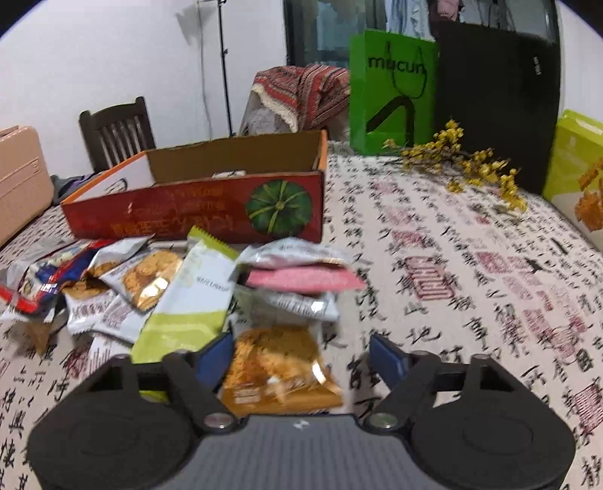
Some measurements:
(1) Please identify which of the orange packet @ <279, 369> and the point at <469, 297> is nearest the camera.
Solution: The orange packet @ <279, 369>.
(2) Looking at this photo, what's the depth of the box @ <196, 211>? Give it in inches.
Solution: About 9.8 inches.
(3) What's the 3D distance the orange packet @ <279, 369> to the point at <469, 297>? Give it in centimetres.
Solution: About 16.0 centimetres apart.
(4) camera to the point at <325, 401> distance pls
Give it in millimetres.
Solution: Somewhere near 129 millimetres.
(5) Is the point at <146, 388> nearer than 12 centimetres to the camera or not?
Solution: yes
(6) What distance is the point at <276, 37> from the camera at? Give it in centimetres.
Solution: About 135.4 centimetres from the camera.
